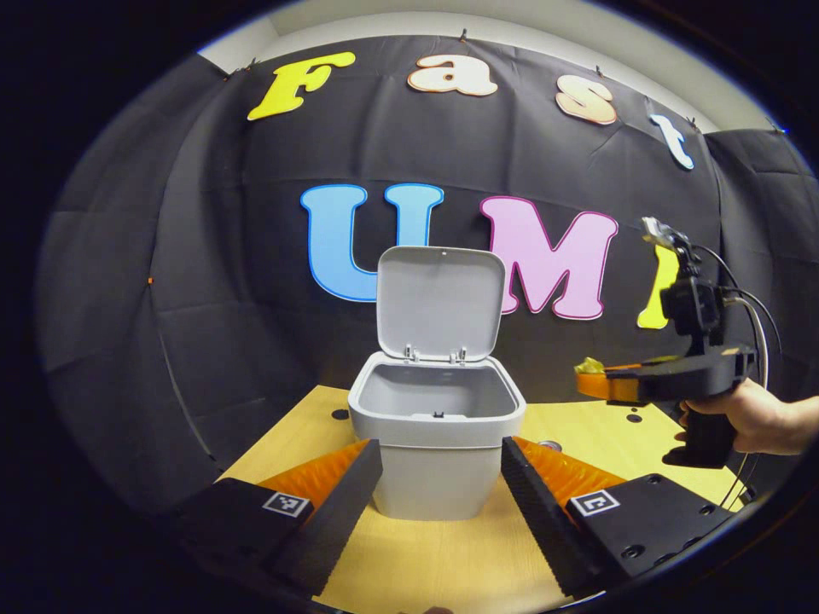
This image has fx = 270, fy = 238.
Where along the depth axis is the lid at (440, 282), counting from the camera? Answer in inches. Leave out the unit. 16.2
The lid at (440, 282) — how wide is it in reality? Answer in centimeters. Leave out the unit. 19.6
